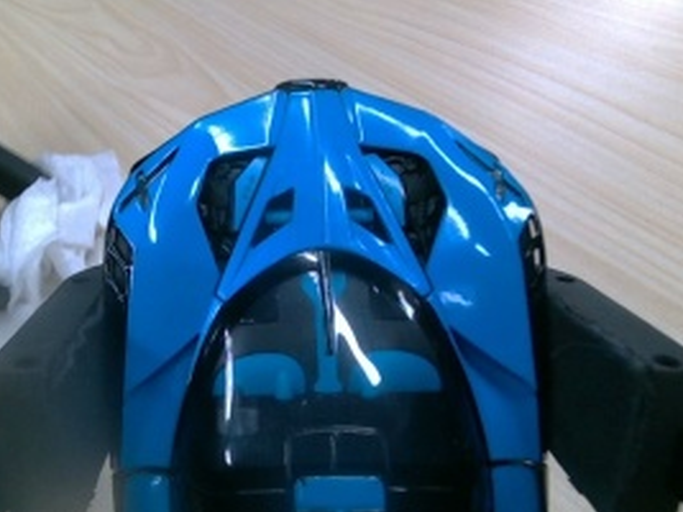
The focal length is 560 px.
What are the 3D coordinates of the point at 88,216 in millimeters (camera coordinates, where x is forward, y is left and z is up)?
(213, 103, 16)

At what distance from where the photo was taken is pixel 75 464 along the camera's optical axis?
2.56 inches

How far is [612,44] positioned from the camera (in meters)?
0.29

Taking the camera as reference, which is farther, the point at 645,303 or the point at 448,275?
the point at 645,303

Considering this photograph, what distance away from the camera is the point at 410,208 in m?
0.08

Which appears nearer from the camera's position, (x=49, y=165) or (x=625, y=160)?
(x=49, y=165)

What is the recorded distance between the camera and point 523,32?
30.9 cm

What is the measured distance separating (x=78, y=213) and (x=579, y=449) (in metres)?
0.19

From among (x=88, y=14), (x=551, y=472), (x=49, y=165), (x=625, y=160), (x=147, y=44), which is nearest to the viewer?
(x=551, y=472)

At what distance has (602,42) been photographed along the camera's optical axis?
0.30 meters

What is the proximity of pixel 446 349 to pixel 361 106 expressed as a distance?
3.7cm

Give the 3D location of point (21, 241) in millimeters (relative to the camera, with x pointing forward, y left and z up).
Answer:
(194, 120, 5)

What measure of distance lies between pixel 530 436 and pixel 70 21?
40.9 centimetres

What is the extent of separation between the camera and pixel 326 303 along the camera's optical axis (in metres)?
0.07

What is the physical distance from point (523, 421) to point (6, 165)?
21.3 cm

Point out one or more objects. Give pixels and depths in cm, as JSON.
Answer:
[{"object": "blue toy car", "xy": [326, 341], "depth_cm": 7.0}]

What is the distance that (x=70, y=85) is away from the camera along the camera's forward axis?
313 mm

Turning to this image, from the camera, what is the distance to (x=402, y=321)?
0.237ft
